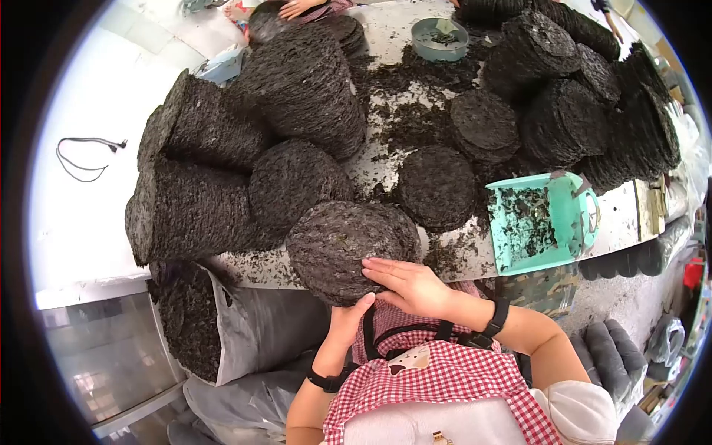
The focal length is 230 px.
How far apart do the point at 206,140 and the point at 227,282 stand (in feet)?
1.851

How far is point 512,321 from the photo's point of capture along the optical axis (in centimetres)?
29.5

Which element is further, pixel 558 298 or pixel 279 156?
pixel 558 298

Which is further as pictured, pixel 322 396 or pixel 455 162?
pixel 455 162

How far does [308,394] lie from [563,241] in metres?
0.727

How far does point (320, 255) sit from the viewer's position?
35.9 centimetres

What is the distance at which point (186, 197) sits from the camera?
0.975 ft

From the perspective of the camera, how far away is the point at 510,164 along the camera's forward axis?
0.553 metres

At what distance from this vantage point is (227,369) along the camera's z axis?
544 mm

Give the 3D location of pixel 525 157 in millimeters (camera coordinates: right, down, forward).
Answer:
(427, -207, 530)

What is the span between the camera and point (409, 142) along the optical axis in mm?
608

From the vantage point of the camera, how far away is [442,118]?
1.944 ft

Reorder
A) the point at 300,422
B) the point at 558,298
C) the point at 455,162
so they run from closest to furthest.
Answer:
the point at 300,422
the point at 455,162
the point at 558,298

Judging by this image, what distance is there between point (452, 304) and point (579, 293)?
4.941 ft

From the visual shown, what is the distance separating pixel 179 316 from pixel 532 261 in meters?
1.105

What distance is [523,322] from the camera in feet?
0.944

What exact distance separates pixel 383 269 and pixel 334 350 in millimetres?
156

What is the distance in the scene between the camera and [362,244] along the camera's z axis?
1.331ft

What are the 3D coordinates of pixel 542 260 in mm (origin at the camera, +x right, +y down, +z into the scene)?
(473, 88, 518)

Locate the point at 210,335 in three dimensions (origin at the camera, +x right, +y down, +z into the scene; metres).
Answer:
(-0.559, 0.357, 0.548)

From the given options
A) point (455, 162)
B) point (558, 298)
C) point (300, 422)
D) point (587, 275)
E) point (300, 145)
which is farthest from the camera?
point (587, 275)

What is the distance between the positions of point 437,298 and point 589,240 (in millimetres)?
464

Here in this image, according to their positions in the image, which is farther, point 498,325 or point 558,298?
point 558,298
